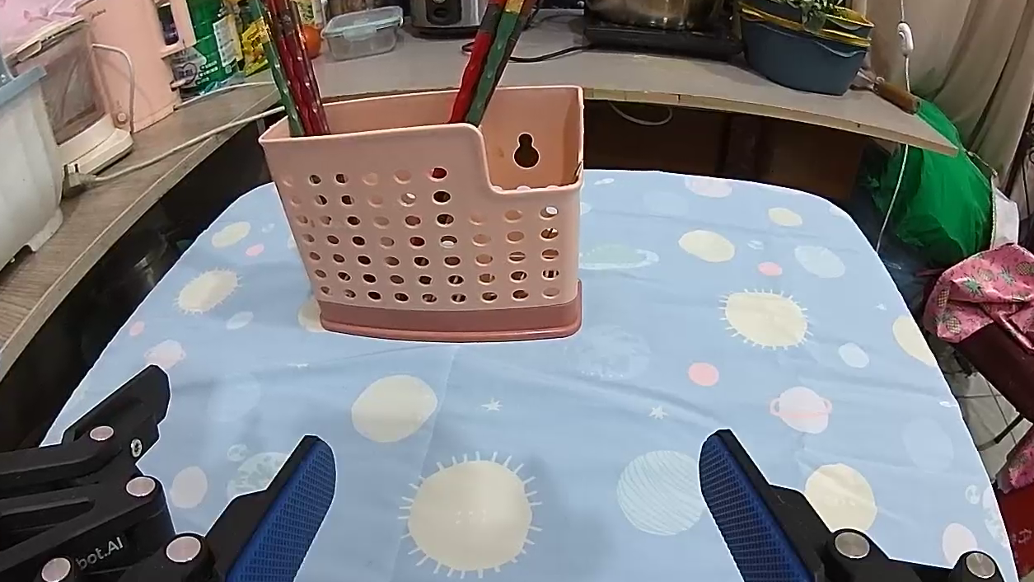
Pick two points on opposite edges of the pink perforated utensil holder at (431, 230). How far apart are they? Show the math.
Real span ~ 16.2 cm
Edge pixels: (421, 93), (425, 339)
Apparent span = sqrt((425 - 421)**2 + (339 - 93)**2) = 246 px
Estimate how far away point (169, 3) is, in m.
0.566
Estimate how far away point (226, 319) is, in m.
0.366
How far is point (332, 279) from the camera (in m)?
0.325
